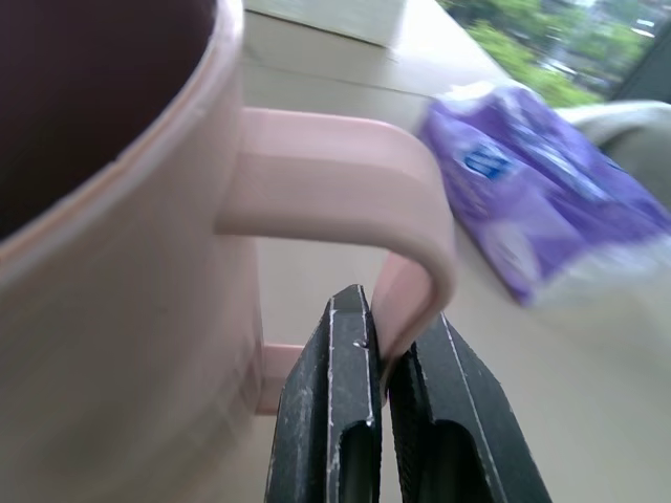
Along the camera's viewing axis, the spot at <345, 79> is 32.5 centimeters out.
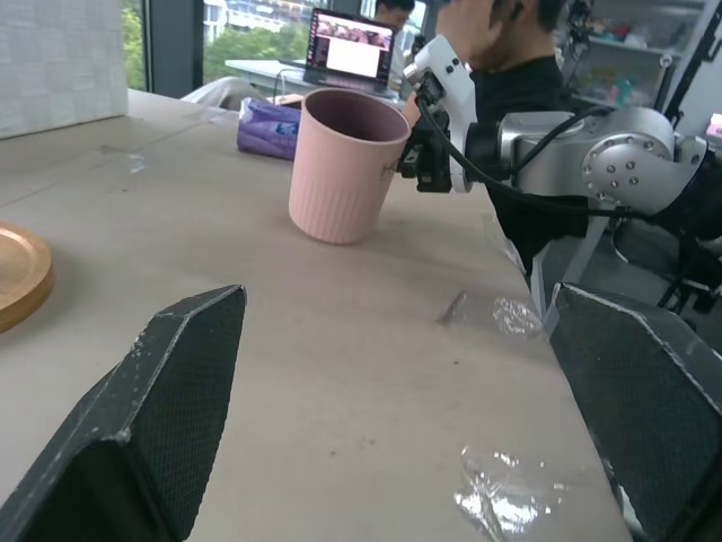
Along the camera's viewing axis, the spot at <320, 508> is 17.6 centimeters out.
